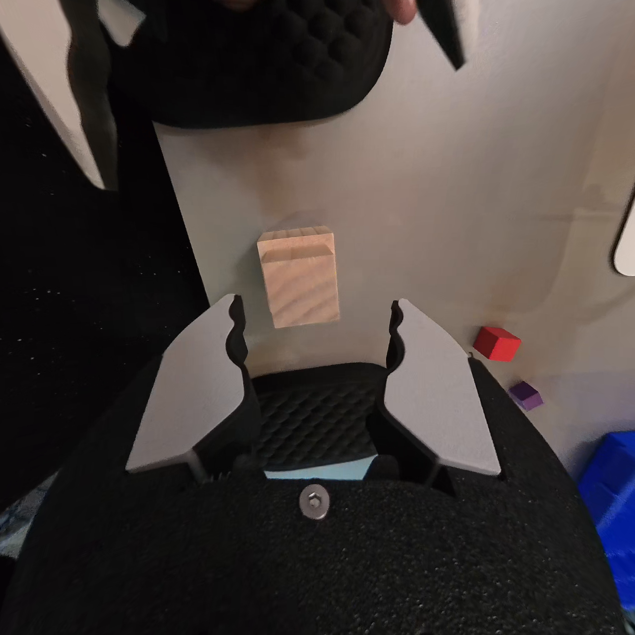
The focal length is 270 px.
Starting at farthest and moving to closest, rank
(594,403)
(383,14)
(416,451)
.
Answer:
(594,403)
(383,14)
(416,451)

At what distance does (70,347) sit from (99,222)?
104 millimetres

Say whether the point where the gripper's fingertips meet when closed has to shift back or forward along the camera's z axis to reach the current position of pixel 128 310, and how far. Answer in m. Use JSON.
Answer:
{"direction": "forward", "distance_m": 0.088}

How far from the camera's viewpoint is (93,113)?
0.296 ft

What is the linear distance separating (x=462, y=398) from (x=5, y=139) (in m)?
0.297

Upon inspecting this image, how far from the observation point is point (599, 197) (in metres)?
0.231

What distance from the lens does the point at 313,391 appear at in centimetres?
26.4

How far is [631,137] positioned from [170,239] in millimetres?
380

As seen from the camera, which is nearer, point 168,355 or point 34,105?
point 168,355

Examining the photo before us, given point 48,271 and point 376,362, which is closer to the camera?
point 48,271

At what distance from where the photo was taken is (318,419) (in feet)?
0.913

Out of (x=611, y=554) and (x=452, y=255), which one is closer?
(x=452, y=255)

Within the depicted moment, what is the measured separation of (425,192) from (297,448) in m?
0.280

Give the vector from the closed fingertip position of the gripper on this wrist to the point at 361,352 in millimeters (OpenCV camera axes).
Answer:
(46, 45, 130)

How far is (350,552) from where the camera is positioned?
4.3cm

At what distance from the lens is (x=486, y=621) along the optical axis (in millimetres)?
37

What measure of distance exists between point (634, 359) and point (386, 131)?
0.386 m

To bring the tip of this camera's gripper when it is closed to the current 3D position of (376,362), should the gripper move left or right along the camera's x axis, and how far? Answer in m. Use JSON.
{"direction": "right", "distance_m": 0.062}

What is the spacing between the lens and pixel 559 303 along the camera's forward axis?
271mm

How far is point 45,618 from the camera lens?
0.130 feet

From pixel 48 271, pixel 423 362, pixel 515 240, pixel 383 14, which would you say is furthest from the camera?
pixel 515 240

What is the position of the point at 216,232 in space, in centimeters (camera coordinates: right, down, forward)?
(-8.1, -6.8, 21.4)

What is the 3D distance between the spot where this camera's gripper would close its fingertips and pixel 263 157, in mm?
127

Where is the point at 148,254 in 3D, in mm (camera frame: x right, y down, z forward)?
(-138, -51, 217)

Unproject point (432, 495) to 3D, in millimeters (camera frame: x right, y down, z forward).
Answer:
(22, 34, 50)

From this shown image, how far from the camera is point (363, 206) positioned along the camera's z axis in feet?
0.712

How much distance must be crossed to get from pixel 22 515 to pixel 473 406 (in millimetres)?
583
